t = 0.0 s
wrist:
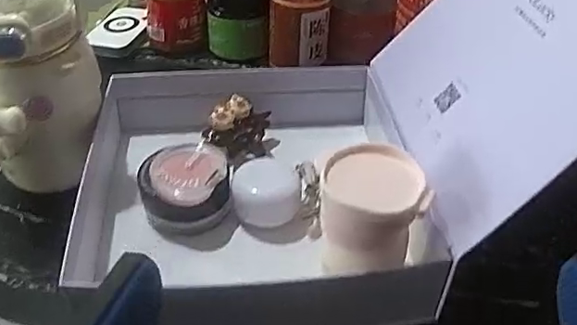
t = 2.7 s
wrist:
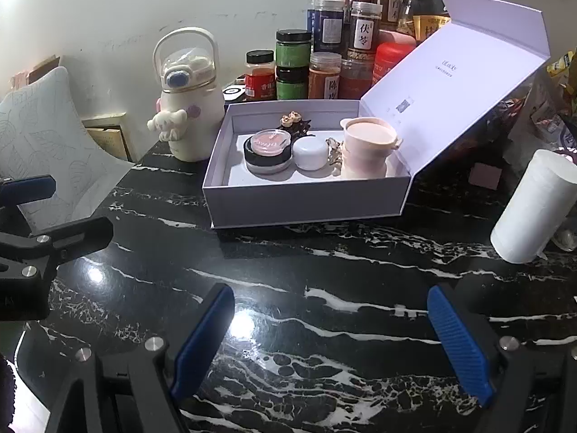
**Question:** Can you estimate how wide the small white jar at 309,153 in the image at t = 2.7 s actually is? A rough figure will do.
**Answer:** 5 cm

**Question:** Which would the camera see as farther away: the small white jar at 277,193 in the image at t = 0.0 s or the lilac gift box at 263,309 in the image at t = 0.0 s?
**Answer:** the small white jar

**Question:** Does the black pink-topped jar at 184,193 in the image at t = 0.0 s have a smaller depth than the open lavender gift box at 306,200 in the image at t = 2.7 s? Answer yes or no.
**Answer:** no

